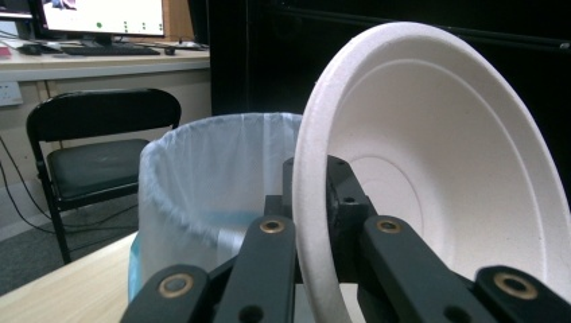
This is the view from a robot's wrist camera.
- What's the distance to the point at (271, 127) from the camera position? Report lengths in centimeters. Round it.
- In camera coordinates, the point at (271, 127) has a depth of 34 centimetres.
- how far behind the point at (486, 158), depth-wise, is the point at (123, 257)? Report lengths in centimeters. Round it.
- Depth-wise, the point at (123, 257) exceeds the point at (486, 158) by 29 centimetres.
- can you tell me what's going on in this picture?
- it's an indoor view from a gripper, with a pale bowl up close, a lined bin behind it, and a folding chair and a desk with a screen in the background.
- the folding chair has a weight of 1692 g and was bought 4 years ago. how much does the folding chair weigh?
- the folding chair weighs 1692 g.
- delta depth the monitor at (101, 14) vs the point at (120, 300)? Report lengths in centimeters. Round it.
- How much farther the monitor at (101, 14) is than the point at (120, 300) from the camera: 113 centimetres.
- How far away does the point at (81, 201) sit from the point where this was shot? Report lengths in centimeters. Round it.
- The camera sees the point at (81, 201) at a depth of 100 centimetres.
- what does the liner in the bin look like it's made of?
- it looks like thin, see-through plastic.
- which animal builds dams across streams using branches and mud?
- beavers do that.
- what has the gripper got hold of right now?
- it's gripping a pale, off-white bowl by its side.
